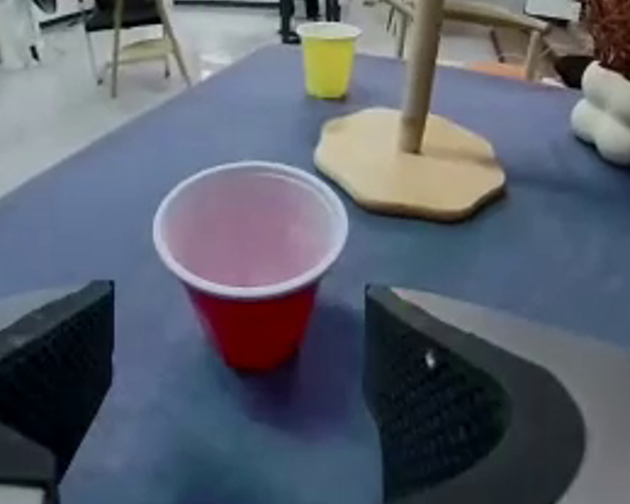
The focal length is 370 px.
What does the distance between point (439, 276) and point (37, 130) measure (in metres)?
2.133

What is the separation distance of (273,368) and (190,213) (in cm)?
8.3

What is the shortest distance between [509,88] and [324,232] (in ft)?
1.408

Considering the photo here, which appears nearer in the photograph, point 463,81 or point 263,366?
point 263,366

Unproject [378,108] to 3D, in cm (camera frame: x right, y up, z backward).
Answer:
(7.4, 15.2, -38.7)

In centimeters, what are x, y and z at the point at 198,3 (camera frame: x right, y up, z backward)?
(-154.6, 335.7, -407.5)

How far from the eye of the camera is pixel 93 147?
293 millimetres

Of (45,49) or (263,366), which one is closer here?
(263,366)

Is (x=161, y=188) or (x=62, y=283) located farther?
(x=161, y=188)

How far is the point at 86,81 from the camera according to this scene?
2.046 meters

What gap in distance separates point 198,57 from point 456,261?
112.14 inches

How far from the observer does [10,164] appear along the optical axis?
1.329m

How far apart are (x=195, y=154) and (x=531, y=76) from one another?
0.856m

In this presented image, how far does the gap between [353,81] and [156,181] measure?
0.958 feet

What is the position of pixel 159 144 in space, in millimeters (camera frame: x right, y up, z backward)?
(-142, 92, -308)

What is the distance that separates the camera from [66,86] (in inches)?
78.08

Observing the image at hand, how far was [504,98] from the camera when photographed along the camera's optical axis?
418 millimetres

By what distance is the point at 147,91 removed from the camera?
194.5cm

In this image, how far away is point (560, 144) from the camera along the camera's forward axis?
0.348 m

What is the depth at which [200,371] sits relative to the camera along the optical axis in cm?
17.6

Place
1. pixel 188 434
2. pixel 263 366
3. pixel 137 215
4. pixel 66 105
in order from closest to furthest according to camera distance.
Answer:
pixel 188 434 → pixel 263 366 → pixel 137 215 → pixel 66 105

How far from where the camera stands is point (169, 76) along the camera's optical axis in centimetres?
211.1

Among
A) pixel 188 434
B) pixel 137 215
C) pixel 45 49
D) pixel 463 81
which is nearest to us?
pixel 188 434
